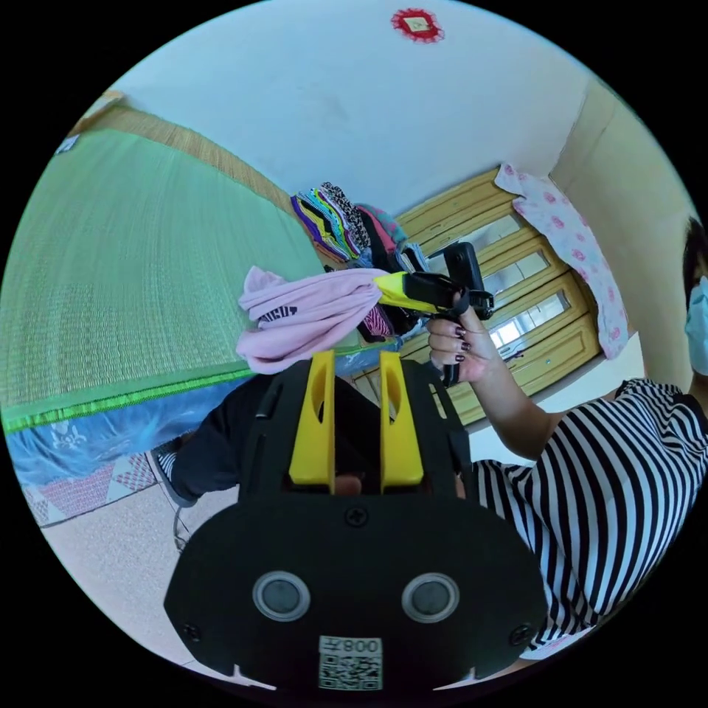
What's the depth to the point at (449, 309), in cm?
21.6 centimetres.
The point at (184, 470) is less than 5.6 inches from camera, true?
No.
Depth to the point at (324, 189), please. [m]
0.905 metres.
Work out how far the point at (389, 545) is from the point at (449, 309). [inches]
8.9 inches.
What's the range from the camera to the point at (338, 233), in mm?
919 millimetres.
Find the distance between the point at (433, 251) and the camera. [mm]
1572 millimetres.
